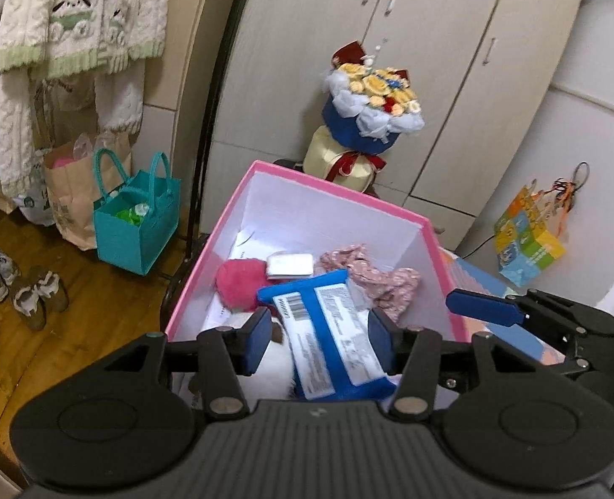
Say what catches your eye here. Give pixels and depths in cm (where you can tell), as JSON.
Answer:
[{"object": "pink box", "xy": [224, 234]}, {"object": "blue wipes pack", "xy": [329, 330], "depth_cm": 24.1}]

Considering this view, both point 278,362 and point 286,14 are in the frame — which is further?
point 286,14

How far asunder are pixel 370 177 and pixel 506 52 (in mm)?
663

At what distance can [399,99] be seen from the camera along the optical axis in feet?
2.12

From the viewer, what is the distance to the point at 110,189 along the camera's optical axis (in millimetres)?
860

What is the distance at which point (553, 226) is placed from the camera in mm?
704

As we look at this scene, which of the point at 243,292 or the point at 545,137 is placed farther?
the point at 545,137

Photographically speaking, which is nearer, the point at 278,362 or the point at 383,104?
the point at 278,362

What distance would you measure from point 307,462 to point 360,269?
0.28 metres

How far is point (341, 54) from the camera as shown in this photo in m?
0.66

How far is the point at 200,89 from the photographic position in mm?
1023

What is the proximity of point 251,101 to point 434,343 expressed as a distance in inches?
36.51

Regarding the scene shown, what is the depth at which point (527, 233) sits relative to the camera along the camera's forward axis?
736 mm

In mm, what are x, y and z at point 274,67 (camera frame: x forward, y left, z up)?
(796, 96, 521)

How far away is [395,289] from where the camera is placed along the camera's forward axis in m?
0.30

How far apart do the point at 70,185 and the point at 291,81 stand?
0.73 meters

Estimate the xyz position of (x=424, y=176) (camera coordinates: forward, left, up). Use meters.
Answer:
(1.034, -0.414, 0.254)

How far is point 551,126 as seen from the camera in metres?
0.81
